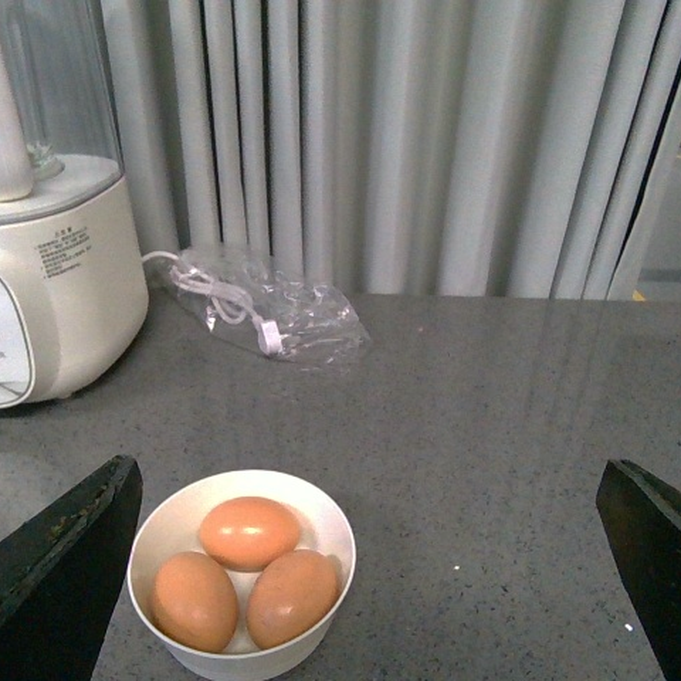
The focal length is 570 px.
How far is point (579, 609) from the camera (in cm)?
31.8
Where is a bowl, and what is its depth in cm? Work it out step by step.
Location: (166, 532)
Edges: (172, 497), (318, 643)
Span in the image = sqrt((318 - 172)**2 + (643 - 497)**2) = 206 px
Actual span ~ 11.5 cm
Depth = focal length * actual span / span in the image = 570 * 11.5 / 206 = 31.8 cm
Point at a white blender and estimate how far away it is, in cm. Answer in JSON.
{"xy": [3, 284], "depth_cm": 38.8}
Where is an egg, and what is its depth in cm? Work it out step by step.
Location: (195, 599)
Edges: (187, 645), (205, 554)
Span in the image = sqrt((205 - 187)**2 + (645 - 554)**2) = 93 px
Actual span ~ 4.5 cm
Depth = focal length * actual span / span in the image = 570 * 4.5 / 93 = 27.6 cm
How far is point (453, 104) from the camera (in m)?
0.589
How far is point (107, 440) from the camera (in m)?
0.443
